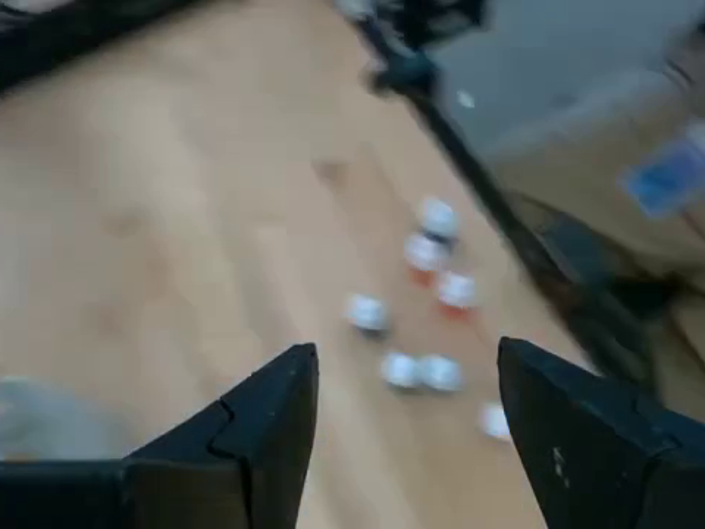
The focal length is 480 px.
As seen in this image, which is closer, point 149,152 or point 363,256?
point 363,256

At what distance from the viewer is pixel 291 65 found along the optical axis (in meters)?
0.434

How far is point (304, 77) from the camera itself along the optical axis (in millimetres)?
426

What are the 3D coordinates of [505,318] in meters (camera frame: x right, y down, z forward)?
(0.101, 0.035, 0.310)

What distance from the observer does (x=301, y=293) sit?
341 millimetres

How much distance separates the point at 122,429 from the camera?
32.0cm

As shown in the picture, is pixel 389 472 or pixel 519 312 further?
pixel 519 312

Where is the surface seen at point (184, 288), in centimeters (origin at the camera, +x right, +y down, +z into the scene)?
(-12.5, 1.8, 35.7)

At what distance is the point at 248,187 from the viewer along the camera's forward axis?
0.386m

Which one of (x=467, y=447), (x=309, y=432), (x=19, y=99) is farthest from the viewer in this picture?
(x=19, y=99)

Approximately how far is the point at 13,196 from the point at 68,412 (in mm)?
214

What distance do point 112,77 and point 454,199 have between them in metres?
0.357

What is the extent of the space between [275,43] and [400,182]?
7.94 inches

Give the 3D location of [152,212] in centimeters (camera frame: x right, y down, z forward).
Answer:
(-16.4, -4.3, 39.1)

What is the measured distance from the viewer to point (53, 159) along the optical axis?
0.434m

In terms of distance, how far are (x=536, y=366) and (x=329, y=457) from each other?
234 mm

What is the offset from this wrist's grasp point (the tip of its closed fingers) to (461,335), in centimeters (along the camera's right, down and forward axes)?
(6.0, 2.6, 20.1)

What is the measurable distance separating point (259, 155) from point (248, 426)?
0.357 meters

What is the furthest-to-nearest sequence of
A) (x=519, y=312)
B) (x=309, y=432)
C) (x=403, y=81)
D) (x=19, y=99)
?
(x=19, y=99)
(x=403, y=81)
(x=519, y=312)
(x=309, y=432)

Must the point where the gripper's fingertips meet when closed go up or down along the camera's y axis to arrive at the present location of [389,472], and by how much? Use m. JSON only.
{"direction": "down", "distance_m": 0.105}

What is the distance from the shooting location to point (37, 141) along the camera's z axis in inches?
17.58

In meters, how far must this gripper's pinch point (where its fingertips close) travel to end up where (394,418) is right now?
0.203

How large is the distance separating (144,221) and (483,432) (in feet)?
0.991

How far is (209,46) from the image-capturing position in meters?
0.463

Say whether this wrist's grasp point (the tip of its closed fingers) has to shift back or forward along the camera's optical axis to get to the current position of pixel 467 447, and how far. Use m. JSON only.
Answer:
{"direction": "forward", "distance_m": 0.174}

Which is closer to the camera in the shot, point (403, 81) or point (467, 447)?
point (467, 447)

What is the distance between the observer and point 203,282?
357 mm
